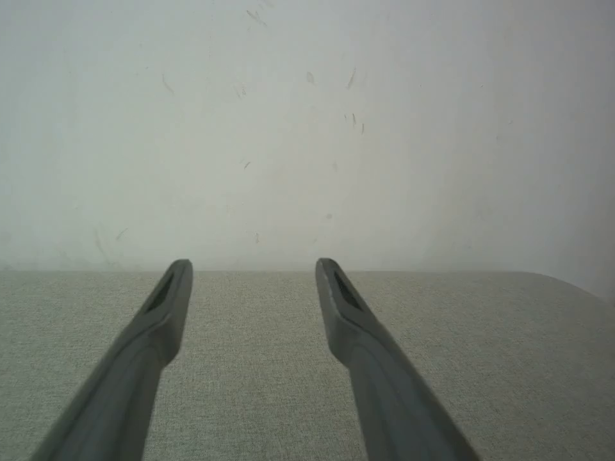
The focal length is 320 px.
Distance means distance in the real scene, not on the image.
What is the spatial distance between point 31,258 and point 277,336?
1.500 ft

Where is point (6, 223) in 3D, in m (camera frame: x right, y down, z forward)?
(-0.469, -0.010, 0.432)

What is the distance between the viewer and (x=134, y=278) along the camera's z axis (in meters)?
0.379

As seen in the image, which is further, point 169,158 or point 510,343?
point 169,158

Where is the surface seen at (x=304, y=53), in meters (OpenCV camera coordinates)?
(-0.004, -0.251, 0.444)

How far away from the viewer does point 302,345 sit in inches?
11.88

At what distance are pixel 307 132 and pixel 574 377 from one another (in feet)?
1.392

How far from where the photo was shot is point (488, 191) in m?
0.640

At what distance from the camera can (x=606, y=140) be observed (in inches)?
26.03

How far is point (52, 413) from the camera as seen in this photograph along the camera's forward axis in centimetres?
19.5

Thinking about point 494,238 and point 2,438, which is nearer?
point 2,438

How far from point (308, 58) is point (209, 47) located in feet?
0.455

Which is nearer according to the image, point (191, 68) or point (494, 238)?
point (191, 68)

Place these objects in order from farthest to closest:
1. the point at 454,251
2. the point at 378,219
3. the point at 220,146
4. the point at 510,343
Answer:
the point at 454,251, the point at 378,219, the point at 220,146, the point at 510,343

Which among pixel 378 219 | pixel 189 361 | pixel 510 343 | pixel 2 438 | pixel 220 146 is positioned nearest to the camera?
pixel 2 438

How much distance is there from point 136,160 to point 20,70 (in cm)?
18.3

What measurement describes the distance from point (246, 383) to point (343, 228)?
38.3 centimetres

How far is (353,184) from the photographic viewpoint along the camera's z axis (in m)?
0.560

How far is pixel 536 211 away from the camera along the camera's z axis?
696 millimetres

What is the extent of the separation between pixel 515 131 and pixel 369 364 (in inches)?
26.11

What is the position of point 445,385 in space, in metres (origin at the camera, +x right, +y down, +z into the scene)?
(0.116, 0.131, 0.286)

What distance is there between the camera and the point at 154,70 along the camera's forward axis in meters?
0.402

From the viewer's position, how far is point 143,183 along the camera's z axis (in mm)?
464
